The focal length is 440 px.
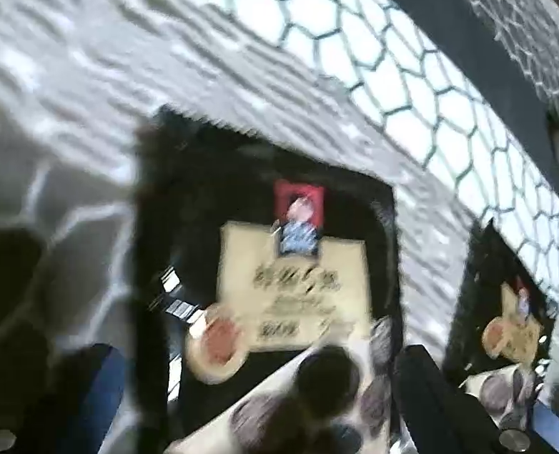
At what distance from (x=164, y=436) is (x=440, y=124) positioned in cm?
20.6

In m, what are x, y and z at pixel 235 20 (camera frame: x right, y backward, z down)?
(-0.017, -0.164, -0.083)

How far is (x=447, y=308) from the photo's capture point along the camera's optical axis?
203 millimetres

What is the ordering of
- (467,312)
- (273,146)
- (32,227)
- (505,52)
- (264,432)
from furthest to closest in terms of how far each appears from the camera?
(505,52) > (467,312) > (273,146) > (264,432) > (32,227)

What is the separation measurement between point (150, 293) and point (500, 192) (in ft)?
0.740

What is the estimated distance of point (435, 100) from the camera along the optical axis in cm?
23.4

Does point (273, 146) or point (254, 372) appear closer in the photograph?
point (254, 372)

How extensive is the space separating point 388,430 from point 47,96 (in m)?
0.178

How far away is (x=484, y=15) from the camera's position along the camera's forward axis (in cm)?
31.6

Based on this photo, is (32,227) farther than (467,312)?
No

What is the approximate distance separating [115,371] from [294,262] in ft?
0.250

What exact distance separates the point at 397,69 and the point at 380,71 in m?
0.015

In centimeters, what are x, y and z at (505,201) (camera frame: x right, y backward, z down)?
(14.6, -25.9, -1.7)

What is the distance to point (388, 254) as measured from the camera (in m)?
0.182

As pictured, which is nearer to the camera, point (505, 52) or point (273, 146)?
point (273, 146)

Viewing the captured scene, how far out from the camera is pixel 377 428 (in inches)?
6.48

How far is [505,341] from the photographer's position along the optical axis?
0.721 feet

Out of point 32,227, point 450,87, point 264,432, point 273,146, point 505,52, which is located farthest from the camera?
point 505,52

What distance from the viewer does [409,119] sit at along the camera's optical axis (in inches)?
8.44

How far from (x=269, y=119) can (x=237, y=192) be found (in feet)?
0.112

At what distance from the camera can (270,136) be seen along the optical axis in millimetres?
162

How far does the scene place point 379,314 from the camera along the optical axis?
17.4 cm

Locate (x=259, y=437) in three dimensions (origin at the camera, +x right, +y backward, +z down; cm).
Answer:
(-0.6, -13.6, 7.0)
